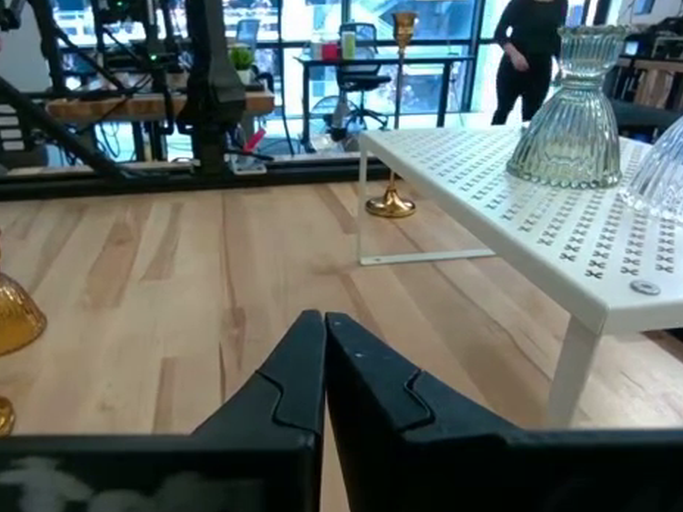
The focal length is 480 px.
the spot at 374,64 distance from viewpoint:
4.31 m
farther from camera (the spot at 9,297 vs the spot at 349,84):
the spot at 349,84
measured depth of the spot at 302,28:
4.15 m
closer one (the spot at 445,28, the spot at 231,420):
the spot at 231,420
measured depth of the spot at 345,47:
4.24 m
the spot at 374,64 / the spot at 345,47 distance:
0.30 m
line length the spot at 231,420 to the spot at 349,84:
4.51 m
